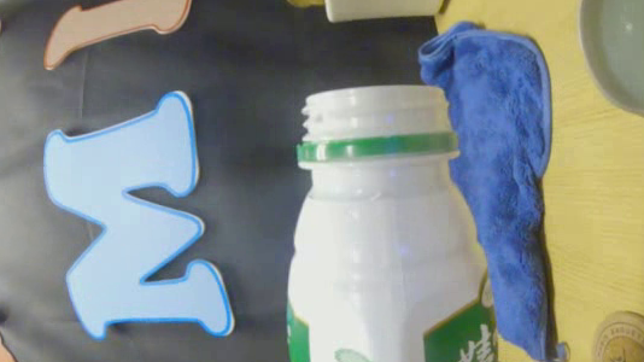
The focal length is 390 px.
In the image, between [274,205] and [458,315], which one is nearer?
[458,315]

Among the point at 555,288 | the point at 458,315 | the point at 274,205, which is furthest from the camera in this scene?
the point at 274,205

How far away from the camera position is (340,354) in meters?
0.08

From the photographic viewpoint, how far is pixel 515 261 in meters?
0.34

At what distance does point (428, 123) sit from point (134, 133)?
1.696ft

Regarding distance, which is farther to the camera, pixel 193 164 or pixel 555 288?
pixel 193 164

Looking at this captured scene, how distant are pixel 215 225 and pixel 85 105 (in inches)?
12.77

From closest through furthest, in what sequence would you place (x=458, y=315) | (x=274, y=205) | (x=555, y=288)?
(x=458, y=315)
(x=555, y=288)
(x=274, y=205)

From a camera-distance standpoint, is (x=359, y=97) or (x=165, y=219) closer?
(x=359, y=97)

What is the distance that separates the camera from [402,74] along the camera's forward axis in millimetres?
492

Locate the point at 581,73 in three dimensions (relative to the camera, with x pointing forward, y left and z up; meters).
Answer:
(0.229, -0.192, 0.098)

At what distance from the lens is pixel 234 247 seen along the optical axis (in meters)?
0.48

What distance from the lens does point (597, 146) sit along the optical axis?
230 mm

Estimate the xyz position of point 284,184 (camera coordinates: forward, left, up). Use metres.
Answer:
(0.483, 0.049, -0.004)

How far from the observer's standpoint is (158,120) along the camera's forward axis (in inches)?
19.68

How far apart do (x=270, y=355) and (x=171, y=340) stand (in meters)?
0.15

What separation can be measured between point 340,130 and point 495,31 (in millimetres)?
322

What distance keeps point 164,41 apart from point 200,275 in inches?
15.36

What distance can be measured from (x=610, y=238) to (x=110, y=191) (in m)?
0.59

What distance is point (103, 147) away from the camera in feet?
1.65

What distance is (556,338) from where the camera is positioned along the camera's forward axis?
12.26 inches

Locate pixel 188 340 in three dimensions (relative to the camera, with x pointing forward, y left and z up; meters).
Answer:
(0.470, 0.197, -0.247)

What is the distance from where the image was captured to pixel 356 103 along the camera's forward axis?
3.28 inches
